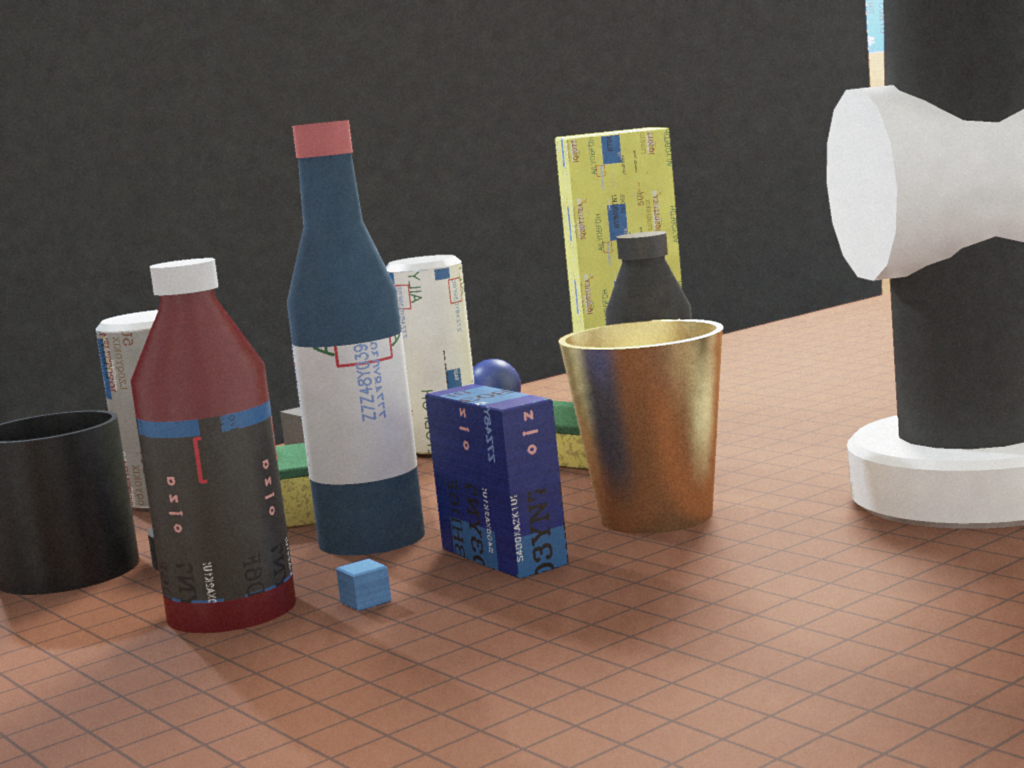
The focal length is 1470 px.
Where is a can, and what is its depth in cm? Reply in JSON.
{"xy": [432, 333], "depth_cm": 98.9}
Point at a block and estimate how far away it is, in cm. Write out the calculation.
Pixel: (363, 584)
Edges: (338, 588), (388, 581)
Size in the image = √((388 − 338)² + (588 − 581)²) = 50 px
Actual size ≈ 2.5 cm
Depth = focal length × actual size / size in the image = 1470 × 2.5 / 50 = 73.5 cm
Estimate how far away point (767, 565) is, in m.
0.71
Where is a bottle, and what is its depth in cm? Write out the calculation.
Pixel: (349, 362)
Edges: (292, 344), (401, 331)
Size in the image = √((401 − 292)² + (344 − 331)²) = 110 px
Actual size ≈ 5.8 cm
Depth = focal length × actual size / size in the image = 1470 × 5.8 / 110 = 77.5 cm
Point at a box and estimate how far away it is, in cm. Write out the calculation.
Pixel: (498, 478)
Edges: (487, 387), (508, 574)
Size in the image = √((508 − 487)² + (574 − 387)²) = 188 px
Actual size ≈ 9.7 cm
Depth = focal length × actual size / size in the image = 1470 × 9.7 / 188 = 75.8 cm
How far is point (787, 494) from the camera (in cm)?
82.9
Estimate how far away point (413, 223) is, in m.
1.55
